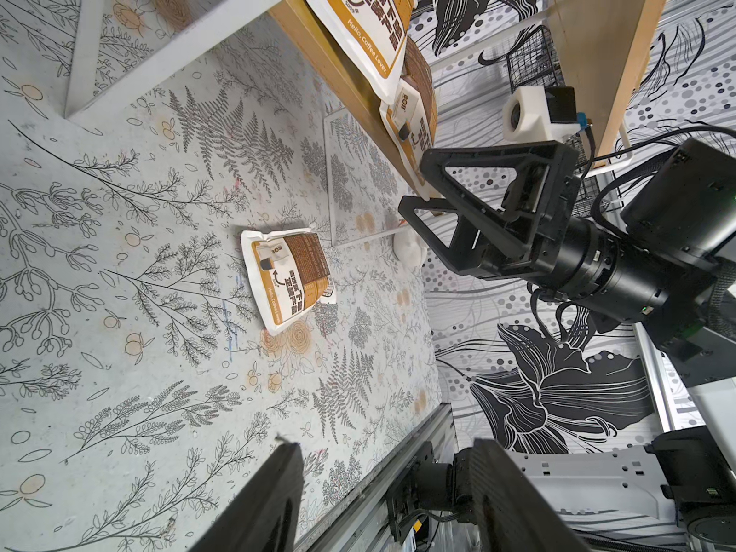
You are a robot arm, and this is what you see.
camera to point (342, 516) distance pls
=> Somewhere near 35.5 centimeters.
Depth-wise, point (92, 218) or point (482, 73): which comes first?
=> Closer: point (92, 218)
closer to camera: point (327, 254) or point (438, 325)?
=> The closer one is point (327, 254).
Work out how far point (657, 331) is from the camera's viewpoint.
=> 22.6 centimeters from the camera.
Report the point-to-point distance between point (508, 268) and point (342, 516).
=> 32.1 centimeters
